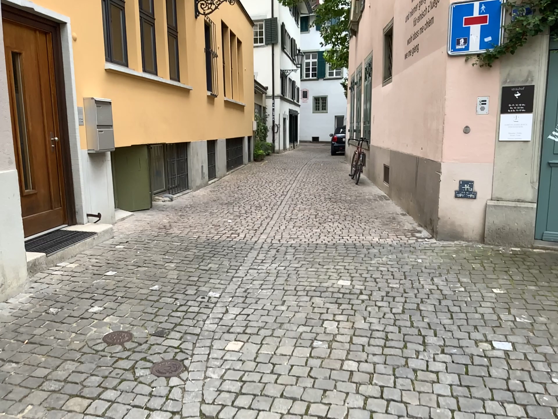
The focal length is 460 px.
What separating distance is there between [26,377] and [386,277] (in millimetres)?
2939

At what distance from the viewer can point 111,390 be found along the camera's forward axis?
2490mm

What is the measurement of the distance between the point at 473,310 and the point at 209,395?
207 centimetres

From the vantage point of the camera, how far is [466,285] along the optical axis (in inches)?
155

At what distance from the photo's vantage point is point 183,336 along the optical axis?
10.3 ft

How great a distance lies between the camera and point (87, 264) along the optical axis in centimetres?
452

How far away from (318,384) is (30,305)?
2.30m

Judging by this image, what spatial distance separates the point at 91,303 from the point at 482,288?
3.16 m

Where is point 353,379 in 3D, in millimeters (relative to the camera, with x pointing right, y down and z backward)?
(439, 947, -2590)

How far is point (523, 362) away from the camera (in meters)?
2.72

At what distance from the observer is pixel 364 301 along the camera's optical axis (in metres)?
3.70

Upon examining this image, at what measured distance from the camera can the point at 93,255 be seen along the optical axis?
481 cm

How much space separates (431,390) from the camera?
2.47 meters

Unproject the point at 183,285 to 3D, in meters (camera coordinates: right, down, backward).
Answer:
(-0.81, 0.67, -4.10)

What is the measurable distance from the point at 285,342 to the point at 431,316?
111 centimetres

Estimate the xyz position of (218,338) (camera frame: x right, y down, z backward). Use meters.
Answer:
(-0.38, 0.86, -3.12)

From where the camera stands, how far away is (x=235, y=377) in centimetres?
264
